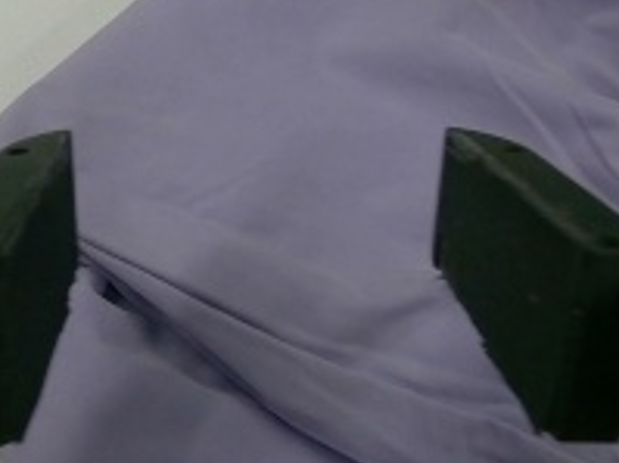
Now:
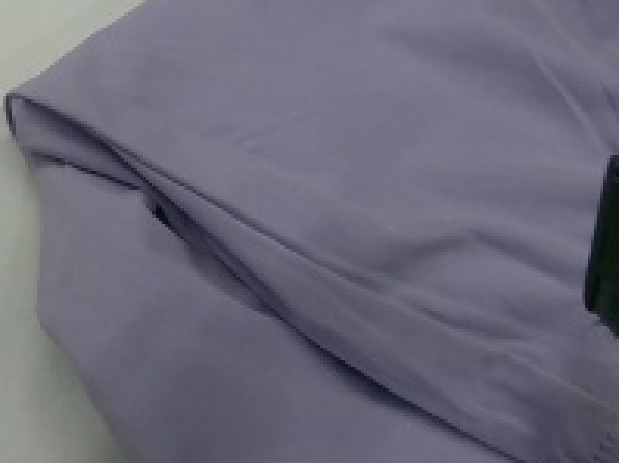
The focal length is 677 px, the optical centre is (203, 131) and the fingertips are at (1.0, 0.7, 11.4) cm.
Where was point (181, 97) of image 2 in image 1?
[124, 158]
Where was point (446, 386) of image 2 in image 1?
[429, 461]
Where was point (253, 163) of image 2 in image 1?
[205, 227]
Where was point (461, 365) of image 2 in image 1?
[443, 436]
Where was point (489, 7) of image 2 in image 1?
[445, 23]
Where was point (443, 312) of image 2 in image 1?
[419, 381]
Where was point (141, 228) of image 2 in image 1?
[90, 317]
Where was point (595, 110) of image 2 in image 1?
[564, 132]
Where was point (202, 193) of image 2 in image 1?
[151, 269]
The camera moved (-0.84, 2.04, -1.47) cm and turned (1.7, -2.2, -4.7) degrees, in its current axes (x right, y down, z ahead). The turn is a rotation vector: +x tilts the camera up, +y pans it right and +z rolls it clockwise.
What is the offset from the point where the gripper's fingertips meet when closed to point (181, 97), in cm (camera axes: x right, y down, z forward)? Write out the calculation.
Same point in image 1: (124, 158)
Lens distortion: small
Corrected for the turn = (124, 158) rotated by (-1.7, 2.2, 4.7) degrees = (147, 172)
Parallax in y = 172 − 97 = 75 px
Pixels from centre = 172 − 131 = 41 px
Depth = (focal length × move down − pixels from centre × move ahead) ÷ parallax = (677 × 2.04 − 41 × (-1.47)) ÷ 75 = (1381.08 − (-60.27)) ÷ 75 = 1441.35 ÷ 75 = 19.2 cm
Right of the camera = (x − centre x) × depth ÷ focal length = (181 − 203) × 19.2 ÷ 677 = -0.6 cm
Down from the camera = (y − centre y) × depth ÷ focal length = (97 − 131) × 19.2 ÷ 677 = -1.0 cm
From the fingertips = (right, down, depth) − fingertips = (-0.6, -1.0, 19.2) − (1.0, 0.7, 11.4) = (-1.6, -1.7, 7.8) cm
Would the fingertips close on that exact spot? no
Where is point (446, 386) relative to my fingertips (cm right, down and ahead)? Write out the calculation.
Same point in image 1: (429, 461)
Lens distortion: small
Corrected for the turn = (429, 461) rotated by (-1.7, 2.2, 4.7) degrees = (432, 510)
Parallax in y = 510 − 386 = 124 px
Pixels from centre = 510 − 131 = 379 px
Depth = (focal length × move down − pixels from centre × move ahead) ÷ parallax = (677 × 2.04 − 379 × (-1.47)) ÷ 124 = (1381.08 − (-557.13)) ÷ 124 = 1938.21 ÷ 124 = 15.6 cm
Right of the camera = (x − centre x) × depth ÷ focal length = (446 − 203) × 15.6 ÷ 677 = 5.6 cm
Down from the camera = (y − centre y) × depth ÷ focal length = (386 − 131) × 15.6 ÷ 677 = 5.9 cm
From the fingertips = (right, down, depth) − fingertips = (5.6, 5.9, 15.6) − (1.0, 0.7, 11.4) = (4.6, 5.2, 4.2) cm
Would the fingertips close on that exact spot? no
